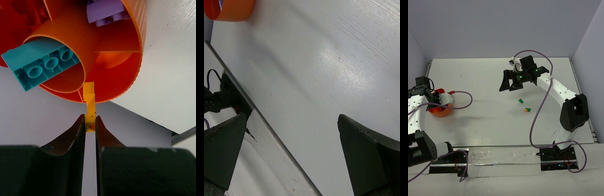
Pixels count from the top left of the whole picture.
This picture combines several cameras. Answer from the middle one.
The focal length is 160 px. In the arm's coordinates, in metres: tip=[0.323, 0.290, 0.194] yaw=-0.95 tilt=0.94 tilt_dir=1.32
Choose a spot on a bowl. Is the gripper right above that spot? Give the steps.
Bowl: pixel (229, 8)
Where the gripper would land: (362, 91)
Offset right in the image ≈ -0.289 m
Offset up in the image ≈ 0.175 m
Image right, in the arm's axes = (cos(yaw), sin(yaw)) = (cos(-0.95), sin(-0.95)) = (0.582, -0.813)
Image up, in the arm's axes = (-sin(yaw), cos(yaw)) = (0.813, 0.582)
Move = offset right × image right + offset up × image up = -0.289 × (0.582, -0.813) + 0.175 × (0.813, 0.582) = (-0.026, 0.337) m
New position = tip + move = (0.323, 0.290) + (-0.026, 0.337) = (0.297, 0.627) m
Length of the move = √((-0.026)² + 0.337²) = 0.338 m
Lined up (within 0.02 m)? 0.338 ≥ 0.02, so no
